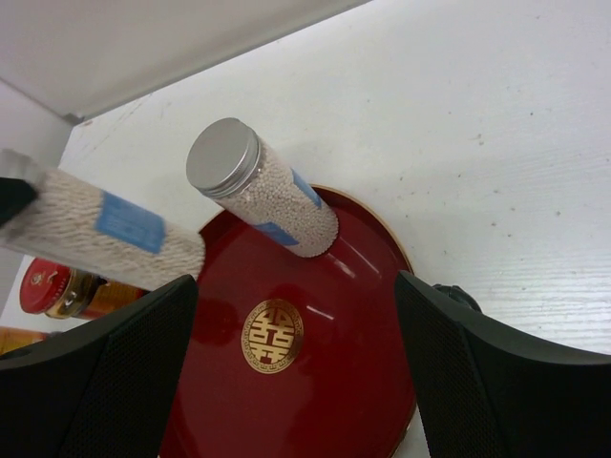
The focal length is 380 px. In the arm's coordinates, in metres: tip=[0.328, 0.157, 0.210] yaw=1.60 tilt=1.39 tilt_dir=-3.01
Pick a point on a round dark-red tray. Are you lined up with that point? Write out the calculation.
Round dark-red tray: at (342, 401)
Where the gripper would land if it went straight down: (418, 353)
Offset right in the image: about -0.067 m
Offset up in the image: about -0.031 m
Image right, in the arm's axes = (cos(yaw), sin(yaw)) = (cos(1.60), sin(1.60)) = (-0.029, 1.000)
Image up, in the arm's axes = (-sin(yaw), cos(yaw)) = (-1.000, -0.029)
Move = offset right * image right + offset up * image up = -0.067 * (-0.029, 1.000) + (-0.031) * (-1.000, -0.029) = (0.033, -0.066) m
Goal = tip + move = (0.328, 0.157) + (0.033, -0.066) = (0.361, 0.091) m
Distance to move = sqrt(0.033^2 + (-0.066)^2) = 0.074 m
Lined up (within 0.02 m)? 0.074 >= 0.02, so no
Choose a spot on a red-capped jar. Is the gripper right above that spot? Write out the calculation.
Red-capped jar: at (55, 290)
Where the gripper would land if it went straight down: (418, 353)
Offset right in the image: about -0.284 m
Offset up in the image: about 0.062 m
Image right, in the arm's axes = (cos(yaw), sin(yaw)) = (cos(1.60), sin(1.60)) = (-0.029, 1.000)
Image up, in the arm's axes = (-sin(yaw), cos(yaw)) = (-1.000, -0.029)
Move = offset right * image right + offset up * image up = -0.284 * (-0.029, 1.000) + 0.062 * (-1.000, -0.029) = (-0.054, -0.286) m
Goal = tip + move = (0.328, 0.157) + (-0.054, -0.286) = (0.274, -0.129) m
Distance to move = sqrt((-0.054)^2 + (-0.286)^2) = 0.291 m
Lined up (within 0.02 m)? 0.291 >= 0.02, so no
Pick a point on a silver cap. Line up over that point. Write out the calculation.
Silver cap: at (223, 155)
Where the gripper would land if it went straight down: (418, 353)
Offset right in the image: about -0.074 m
Offset up in the image: about 0.116 m
Image right, in the arm's axes = (cos(yaw), sin(yaw)) = (cos(1.60), sin(1.60)) = (-0.029, 1.000)
Image up, in the arm's axes = (-sin(yaw), cos(yaw)) = (-1.000, -0.029)
Move = offset right * image right + offset up * image up = -0.074 * (-0.029, 1.000) + 0.116 * (-1.000, -0.029) = (-0.114, -0.077) m
Goal = tip + move = (0.328, 0.157) + (-0.114, -0.077) = (0.214, 0.080) m
Distance to move = sqrt((-0.114)^2 + (-0.077)^2) = 0.138 m
Lined up before the move (within 0.02 m)? 0.138 >= 0.02, so no
